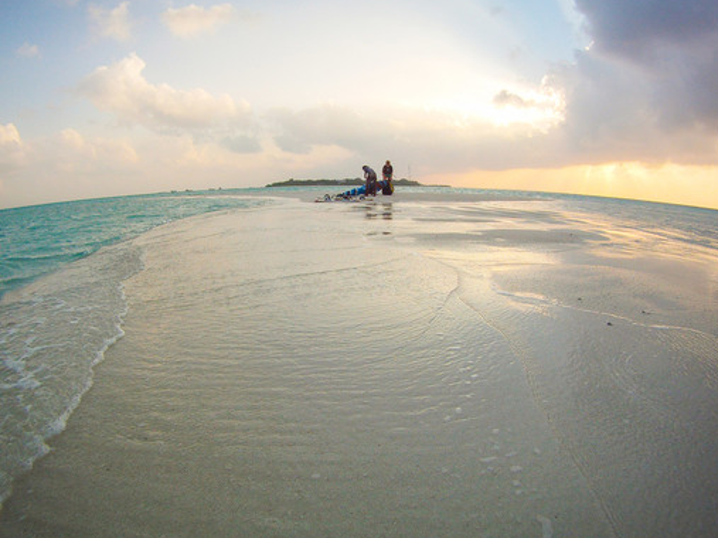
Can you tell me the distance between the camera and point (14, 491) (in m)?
1.88

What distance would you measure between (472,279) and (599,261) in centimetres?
354

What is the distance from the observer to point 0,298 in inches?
221

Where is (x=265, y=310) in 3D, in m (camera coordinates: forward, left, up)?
(4.32, 1.17, -0.51)

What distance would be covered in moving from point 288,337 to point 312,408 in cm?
121

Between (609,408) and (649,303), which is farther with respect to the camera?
(649,303)

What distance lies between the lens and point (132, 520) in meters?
1.66

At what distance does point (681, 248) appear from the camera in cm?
984

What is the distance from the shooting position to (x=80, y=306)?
4862 millimetres

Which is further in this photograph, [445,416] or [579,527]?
[445,416]

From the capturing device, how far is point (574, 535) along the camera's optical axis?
5.19 ft

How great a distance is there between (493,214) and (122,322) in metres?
18.2

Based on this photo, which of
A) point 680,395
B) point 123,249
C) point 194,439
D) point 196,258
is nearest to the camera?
point 194,439

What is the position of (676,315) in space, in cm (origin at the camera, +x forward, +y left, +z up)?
(426, -387, -55)

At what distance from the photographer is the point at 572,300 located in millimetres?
4673

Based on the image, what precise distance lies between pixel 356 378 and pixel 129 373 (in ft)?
6.46

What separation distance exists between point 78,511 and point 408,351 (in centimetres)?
242

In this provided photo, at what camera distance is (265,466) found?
1972 mm

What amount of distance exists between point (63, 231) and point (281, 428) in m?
18.2

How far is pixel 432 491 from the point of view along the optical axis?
179cm

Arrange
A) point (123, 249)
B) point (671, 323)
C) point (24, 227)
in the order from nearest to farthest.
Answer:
point (671, 323) → point (123, 249) → point (24, 227)

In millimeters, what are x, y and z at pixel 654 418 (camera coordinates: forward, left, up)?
(2323, -1941, -974)

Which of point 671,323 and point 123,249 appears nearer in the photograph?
point 671,323
